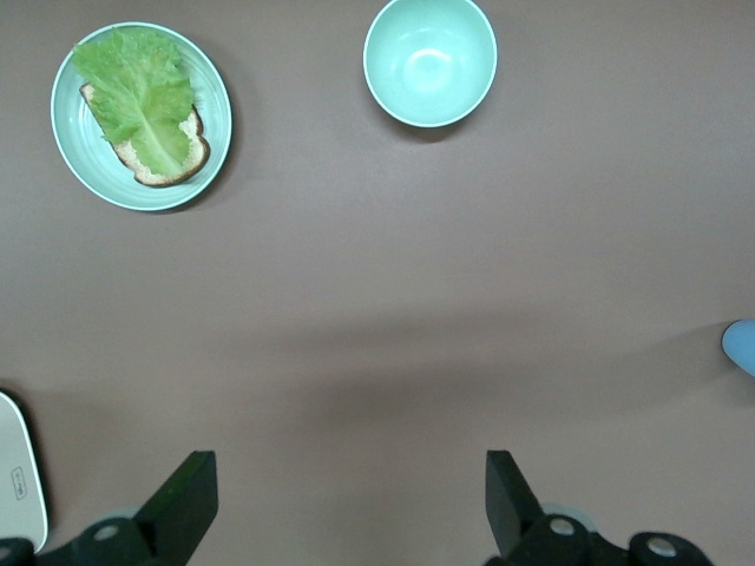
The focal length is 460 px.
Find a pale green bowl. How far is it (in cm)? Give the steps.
Pixel: (429, 63)
Endpoints: (363, 64), (497, 64)
Size in the image = 497 - 363 = 134 px
Real size ≈ 13.6 cm
Depth = focal length * real size / size in the image = 460 * 13.6 / 134 = 46.7 cm
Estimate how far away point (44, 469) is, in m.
0.59
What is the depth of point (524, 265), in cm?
53.9
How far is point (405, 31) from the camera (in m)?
0.48
